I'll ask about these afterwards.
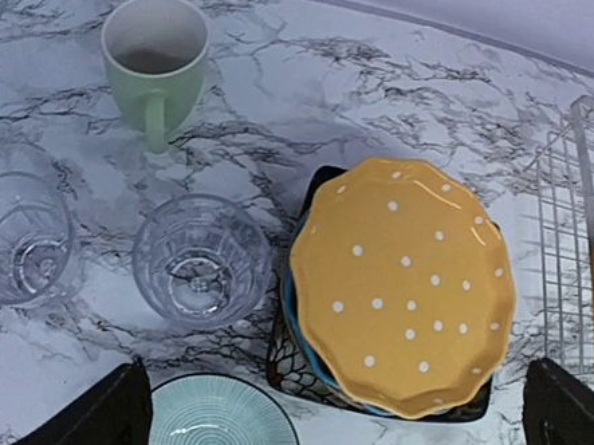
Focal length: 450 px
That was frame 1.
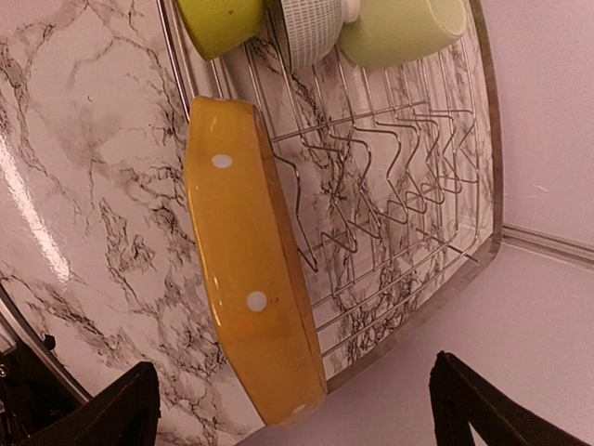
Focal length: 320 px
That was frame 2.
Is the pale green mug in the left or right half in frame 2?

Right.

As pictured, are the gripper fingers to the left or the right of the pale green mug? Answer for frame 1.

Right.

